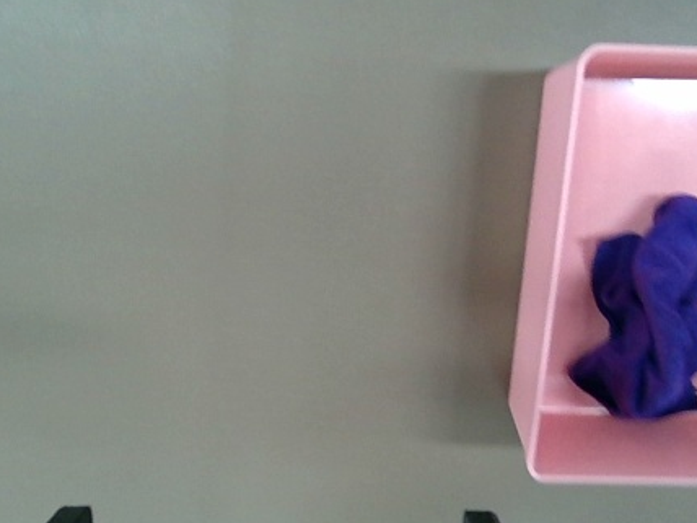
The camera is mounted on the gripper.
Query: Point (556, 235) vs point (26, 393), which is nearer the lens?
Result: point (556, 235)
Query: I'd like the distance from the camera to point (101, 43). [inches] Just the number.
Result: 19.9
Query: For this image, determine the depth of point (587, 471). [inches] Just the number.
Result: 19.4
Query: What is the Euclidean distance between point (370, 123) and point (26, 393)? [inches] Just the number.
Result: 15.9
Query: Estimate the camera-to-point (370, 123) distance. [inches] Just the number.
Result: 20.6
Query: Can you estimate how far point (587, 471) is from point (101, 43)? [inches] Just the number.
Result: 20.2
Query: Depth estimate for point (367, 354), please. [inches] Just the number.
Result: 22.5
